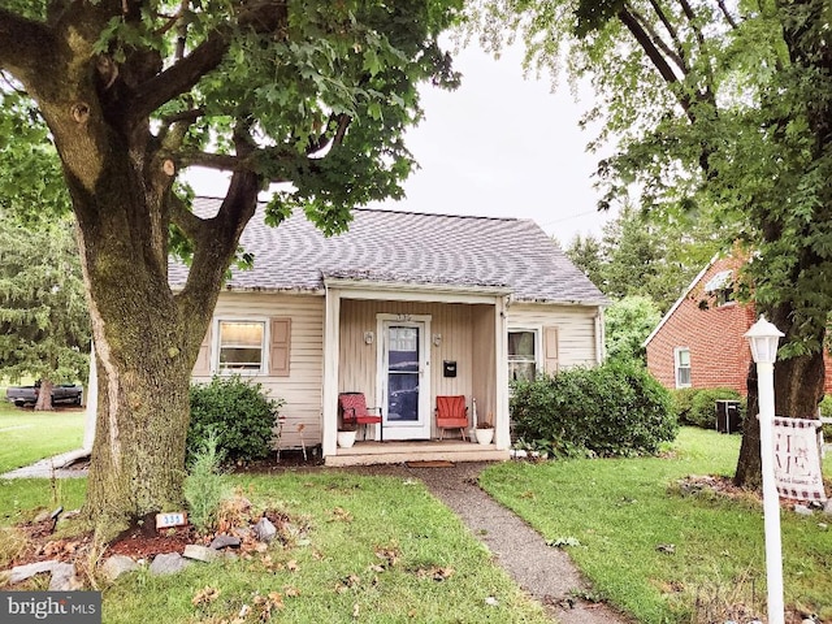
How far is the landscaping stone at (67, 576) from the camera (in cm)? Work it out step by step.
Endpoints: (49, 586), (83, 586)
Physical span ≈ 24.8 cm
Span in pixels = 83 - 49 = 34 px
Focal length ≈ 500 px
Distance = focal length × physical span / span in pixels = 500 × 24.8 / 34 = 364.7 cm
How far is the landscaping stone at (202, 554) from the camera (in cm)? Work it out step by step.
Endpoints: (184, 550), (218, 556)
Physical span ≈ 28.7 cm
Span in pixels = √((218 - 184)² + (556 - 550)²) = 35 px
Distance = focal length × physical span / span in pixels = 500 × 28.7 / 35 = 410.0 cm
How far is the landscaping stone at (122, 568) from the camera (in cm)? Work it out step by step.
Endpoints: (103, 576), (136, 561)
Physical span ≈ 28.0 cm
Span in pixels = √((136 - 103)² + (576 - 561)²) = 36 px
Distance = focal length × physical span / span in pixels = 500 × 28.0 / 36 = 388.9 cm
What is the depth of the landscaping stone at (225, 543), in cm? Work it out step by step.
Endpoints: (210, 543), (241, 540)
Physical span ≈ 26.2 cm
Span in pixels = √((241 - 210)² + (543 - 540)²) = 31 px
Distance = focal length × physical span / span in pixels = 500 × 26.2 / 31 = 422.6 cm
